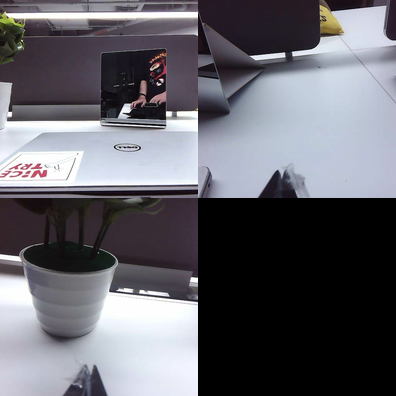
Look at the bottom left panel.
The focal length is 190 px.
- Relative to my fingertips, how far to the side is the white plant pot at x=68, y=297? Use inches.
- My estimate is 2.0 inches to the left.
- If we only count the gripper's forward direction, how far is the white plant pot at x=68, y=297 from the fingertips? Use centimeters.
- 18.4 centimeters.
